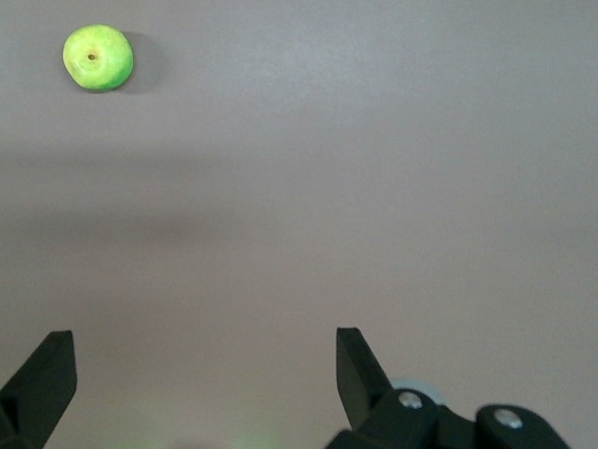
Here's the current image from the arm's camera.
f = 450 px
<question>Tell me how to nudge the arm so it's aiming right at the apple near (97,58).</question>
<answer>Left: 5.9 in, up: 6.2 in</answer>
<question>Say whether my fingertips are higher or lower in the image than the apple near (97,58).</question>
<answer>Lower</answer>
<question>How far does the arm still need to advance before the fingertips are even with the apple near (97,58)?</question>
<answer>About 15.3 in</answer>
